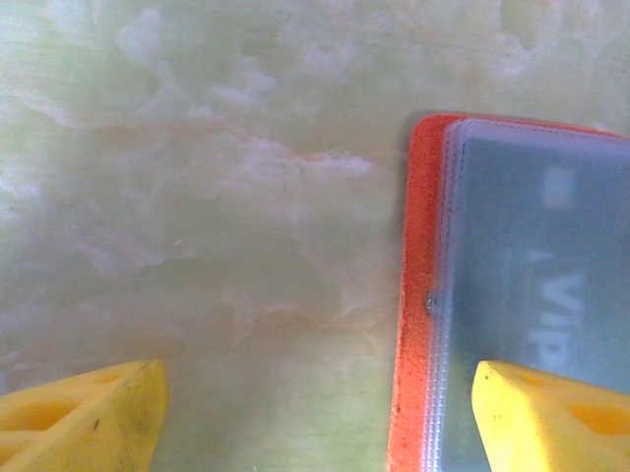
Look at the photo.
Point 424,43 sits 11.3 centimeters from the camera.
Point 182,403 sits 9.7 centimeters from the camera.
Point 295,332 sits 10.2 centimeters from the camera.
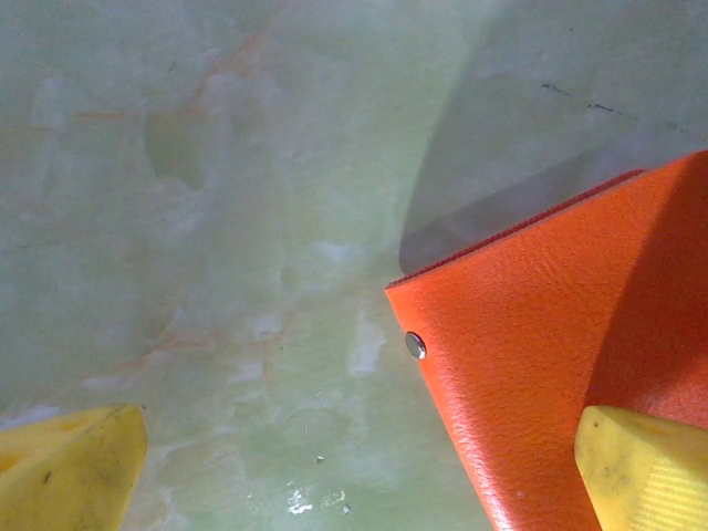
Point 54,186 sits 10.2 centimeters from the camera.
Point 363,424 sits 10.4 centimeters from the camera.
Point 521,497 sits 9.1 centimeters from the camera.
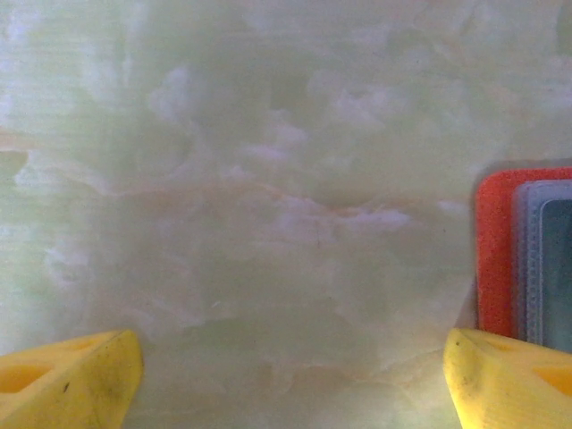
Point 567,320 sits 8.7 centimeters from the camera.
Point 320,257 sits 9.4 centimeters from the camera.
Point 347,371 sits 9.4 centimeters from the camera.
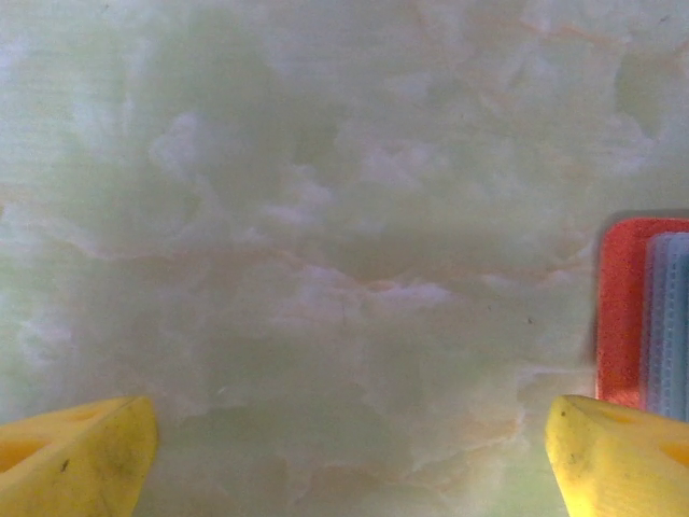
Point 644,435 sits 7.0 centimeters from the camera.
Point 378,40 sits 9.9 centimeters from the camera.
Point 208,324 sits 9.6 centimeters from the camera.
